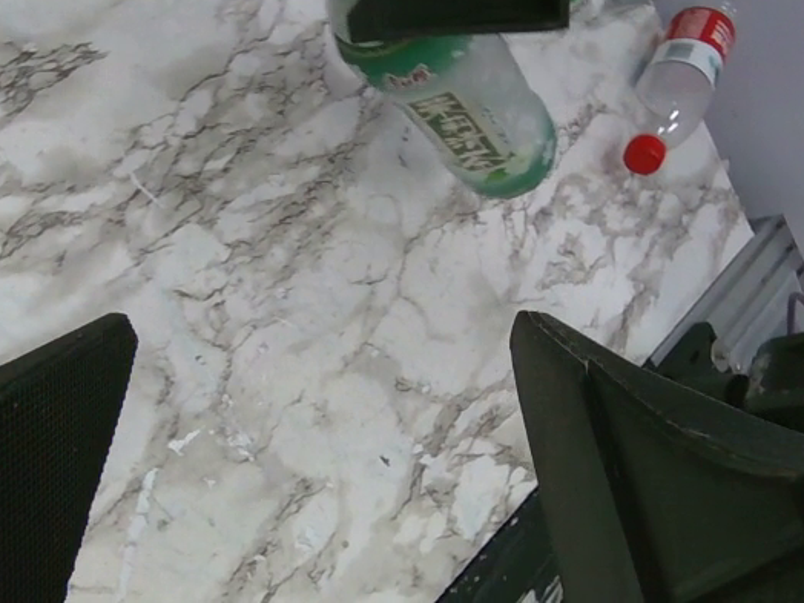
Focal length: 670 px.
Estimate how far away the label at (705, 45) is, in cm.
60.8
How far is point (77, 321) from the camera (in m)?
0.326
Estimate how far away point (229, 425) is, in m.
0.358
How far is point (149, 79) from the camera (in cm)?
36.7
